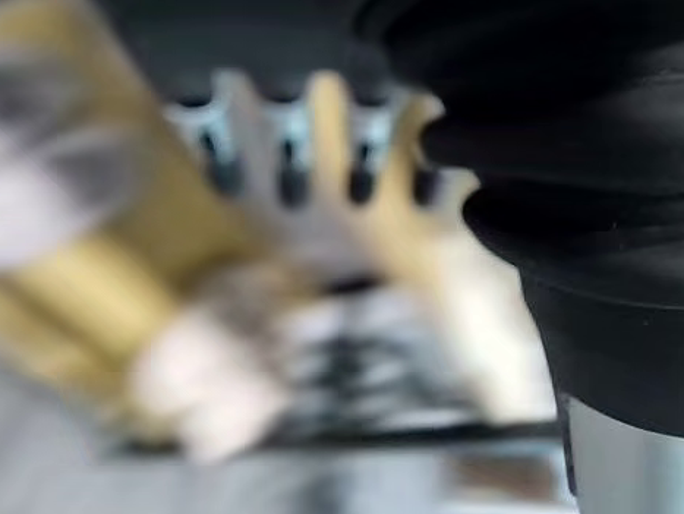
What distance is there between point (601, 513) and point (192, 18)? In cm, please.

It's about 13.8 centimeters.

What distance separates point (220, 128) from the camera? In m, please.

Close to 0.143 meters.

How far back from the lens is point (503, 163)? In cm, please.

Depth: 7.1 centimeters.

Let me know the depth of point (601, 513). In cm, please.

I'd say 10.3 centimeters.

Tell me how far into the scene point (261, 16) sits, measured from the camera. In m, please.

Approximately 0.089 meters.

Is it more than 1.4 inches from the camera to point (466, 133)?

yes

